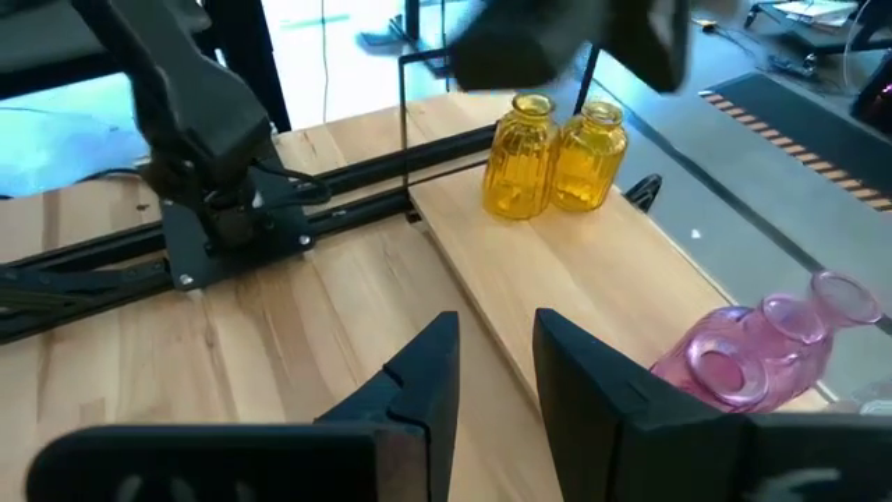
1. Is the amber vase at (519,168) sitting left or right of the fingertips?
right
2. up or down, gripper frame, gripper line to the pink vase at (747,360), how far
2.4 inches down
3. How far should the hand move laterally to line up with the pink vase at (747,360)?
4.7 inches to the right
